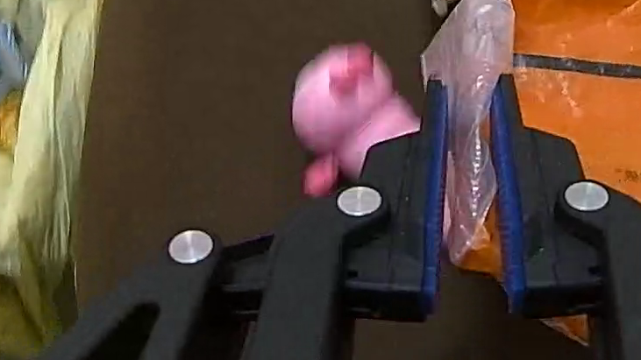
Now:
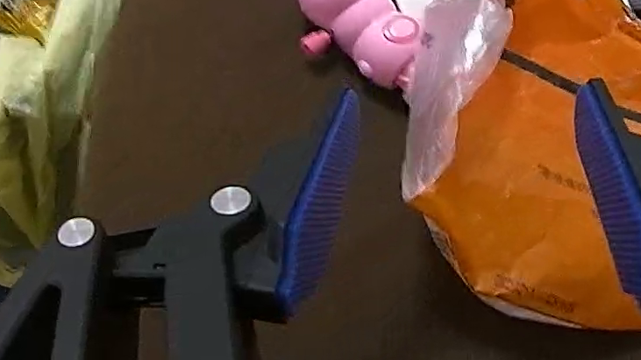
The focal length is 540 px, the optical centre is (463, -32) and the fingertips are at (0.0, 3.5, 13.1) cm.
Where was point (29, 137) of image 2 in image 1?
[17, 286]
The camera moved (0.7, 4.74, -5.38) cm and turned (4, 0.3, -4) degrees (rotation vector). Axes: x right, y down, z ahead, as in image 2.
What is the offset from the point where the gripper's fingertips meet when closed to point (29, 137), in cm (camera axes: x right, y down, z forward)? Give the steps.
In image 1: (17, 286)
Lens distortion: too large to triangulate
Depth by eye: about 16.9 cm
Right of the camera: about -18.8 cm
Down from the camera: about 7.3 cm
From the fingertips = (right, down, depth) - fingertips = (-18.8, 7.3, 16.9) - (0.0, 3.5, 13.1) = (-18.8, 3.8, 3.8) cm
Between the fingers? no
